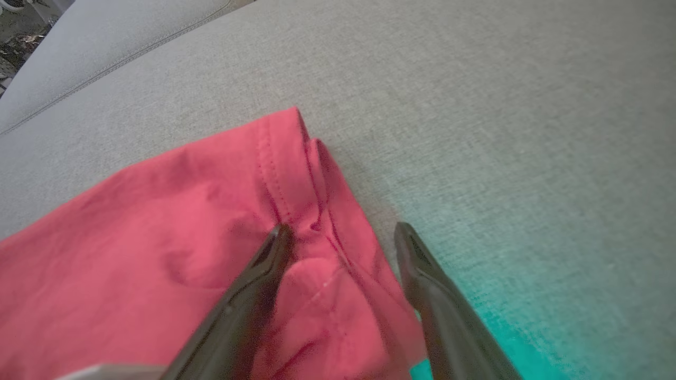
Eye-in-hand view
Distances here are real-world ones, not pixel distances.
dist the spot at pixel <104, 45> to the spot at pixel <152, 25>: 8.9 centimetres
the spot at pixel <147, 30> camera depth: 41.3 centimetres
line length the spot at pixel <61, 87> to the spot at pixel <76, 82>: 3.1 centimetres
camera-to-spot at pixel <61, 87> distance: 41.1 centimetres
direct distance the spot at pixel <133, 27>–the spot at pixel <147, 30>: 3.1 centimetres
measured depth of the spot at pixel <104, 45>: 41.6 centimetres
